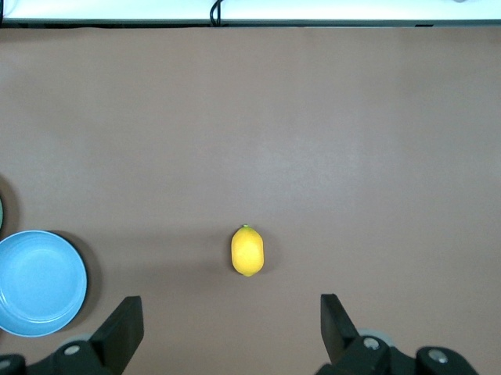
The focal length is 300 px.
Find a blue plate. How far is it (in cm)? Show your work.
Location: (42, 269)
Edge pixels: (43, 231), (43, 335)
Apparent size = 335 - 231 = 104 px
Actual size ≈ 19.4 cm
Distance from the camera = focal length * actual size / apparent size = 300 * 19.4 / 104 = 56.0 cm
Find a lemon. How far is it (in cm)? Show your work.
Location: (247, 253)
Edge pixels: (247, 225), (247, 276)
Apparent size = 276 - 225 = 51 px
Actual size ≈ 9.0 cm
Distance from the camera = focal length * actual size / apparent size = 300 * 9.0 / 51 = 52.9 cm
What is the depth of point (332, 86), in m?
0.588
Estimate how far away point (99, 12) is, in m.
0.595
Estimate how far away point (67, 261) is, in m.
0.572
